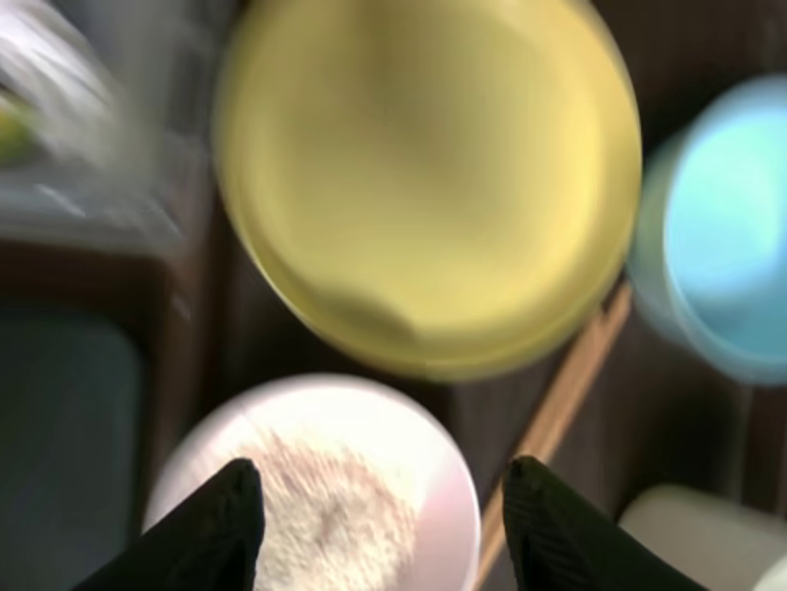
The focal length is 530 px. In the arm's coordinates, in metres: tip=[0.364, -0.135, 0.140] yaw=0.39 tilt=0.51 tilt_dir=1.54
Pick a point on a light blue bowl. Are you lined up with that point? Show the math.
Light blue bowl: at (758, 265)
Where the gripper would land: (305, 379)
Offset right in the picture ≈ 0.230 m
Offset up in the picture ≈ 0.054 m
Picture right, in the arm's axes = (cos(yaw), sin(yaw)) = (cos(0.39), sin(0.39)) = (0.925, 0.380)
Picture up, in the arm's axes = (-sin(yaw), cos(yaw)) = (-0.380, 0.925)
Move = offset right × picture right + offset up × picture up = 0.230 × (0.925, 0.380) + 0.054 × (-0.380, 0.925) = (0.192, 0.137) m
New position = tip + move = (0.364, -0.135) + (0.192, 0.137) = (0.556, 0.002) m
Length of the move = √(0.192² + 0.137²) = 0.236 m
Lined up (within 0.02 m)? 0.236 ≥ 0.02, so no
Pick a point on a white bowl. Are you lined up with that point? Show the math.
White bowl: at (361, 412)
Where the gripper would land: (305, 379)
Offset right in the picture ≈ 0.024 m
Offset up in the picture ≈ -0.013 m
Picture right, in the arm's axes = (cos(yaw), sin(yaw)) = (cos(0.39), sin(0.39)) = (0.925, 0.380)
Picture up, in the arm's axes = (-sin(yaw), cos(yaw)) = (-0.380, 0.925)
Move = offset right × picture right + offset up × picture up = 0.024 × (0.925, 0.380) + (-0.013) × (-0.380, 0.925) = (0.027, -0.003) m
New position = tip + move = (0.364, -0.135) + (0.027, -0.003) = (0.391, -0.138) m
Length of the move = √(0.027² + (-0.003)²) = 0.027 m
Lined up (within 0.02 m)? 0.027 ≥ 0.02, so no
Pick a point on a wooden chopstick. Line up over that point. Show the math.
Wooden chopstick: at (568, 388)
Where the gripper would land: (305, 379)
Offset right in the picture ≈ 0.128 m
Offset up in the picture ≈ -0.008 m
Picture right, in the arm's axes = (cos(yaw), sin(yaw)) = (cos(0.39), sin(0.39)) = (0.925, 0.380)
Picture up, in the arm's axes = (-sin(yaw), cos(yaw)) = (-0.380, 0.925)
Move = offset right × picture right + offset up × picture up = 0.128 × (0.925, 0.380) + (-0.008) × (-0.380, 0.925) = (0.121, 0.041) m
New position = tip + move = (0.364, -0.135) + (0.121, 0.041) = (0.485, -0.094) m
Length of the move = √(0.121² + 0.041²) = 0.128 m
Lined up to begin with (within 0.02 m)? 0.128 ≥ 0.02, so no
